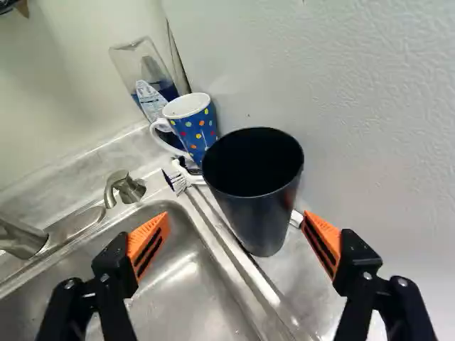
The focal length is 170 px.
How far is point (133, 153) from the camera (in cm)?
41.1
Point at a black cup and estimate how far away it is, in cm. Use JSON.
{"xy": [253, 166], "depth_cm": 20.1}
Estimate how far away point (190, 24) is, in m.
0.24
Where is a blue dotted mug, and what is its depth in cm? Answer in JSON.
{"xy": [188, 114], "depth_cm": 27.4}
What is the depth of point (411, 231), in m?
0.13
